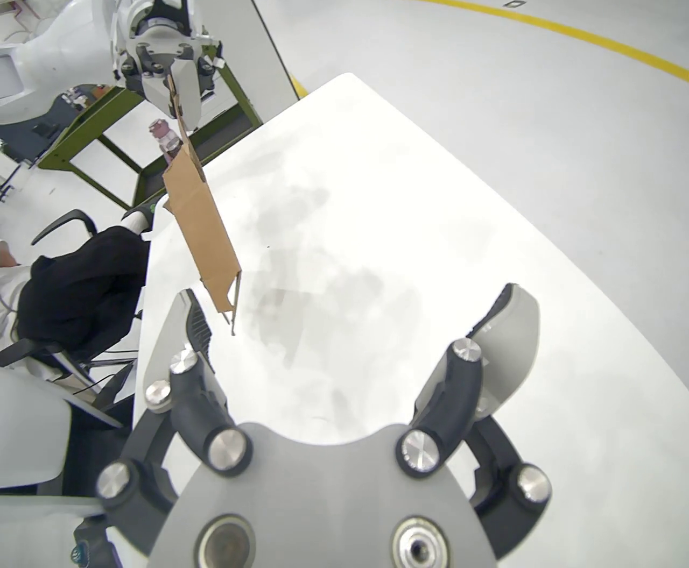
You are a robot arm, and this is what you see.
The surface at (102, 274) lies at a distance from the surface at (454, 167) of about 77.1 centimeters.
The z-distance from the camera to the surface at (316, 209) is 41.7 centimeters.
The picture puts the surface at (454, 167) at a depth of 34.8 centimeters.
distance from the surface at (254, 231) to the surface at (525, 29) is roughly 206.1 centimeters
